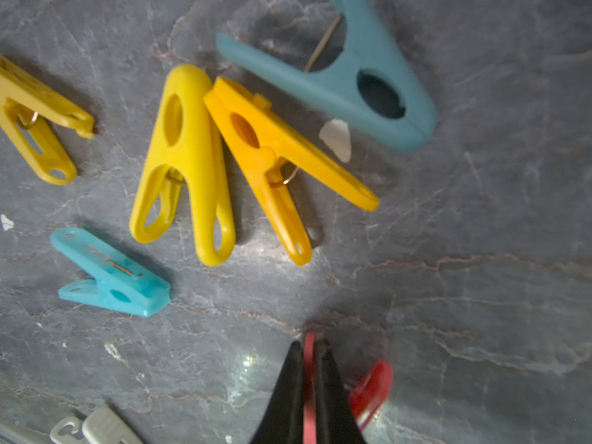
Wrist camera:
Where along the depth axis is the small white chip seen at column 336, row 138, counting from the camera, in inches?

3

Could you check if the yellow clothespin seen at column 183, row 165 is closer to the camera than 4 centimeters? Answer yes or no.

No.

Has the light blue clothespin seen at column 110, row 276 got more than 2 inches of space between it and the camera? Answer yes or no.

Yes.

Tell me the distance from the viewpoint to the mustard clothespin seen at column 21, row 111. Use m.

0.10

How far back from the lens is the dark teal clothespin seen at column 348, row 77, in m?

0.06

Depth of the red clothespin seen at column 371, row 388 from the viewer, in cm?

9

